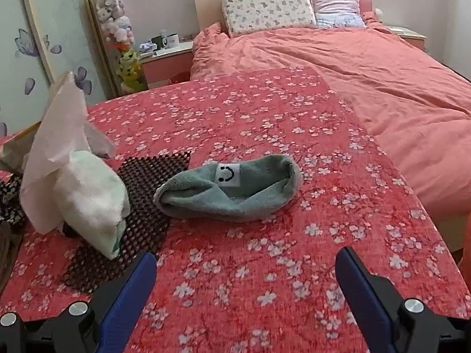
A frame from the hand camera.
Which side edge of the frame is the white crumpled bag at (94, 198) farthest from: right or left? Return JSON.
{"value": "right"}
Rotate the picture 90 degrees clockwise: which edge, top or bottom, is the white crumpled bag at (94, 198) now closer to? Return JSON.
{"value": "top"}
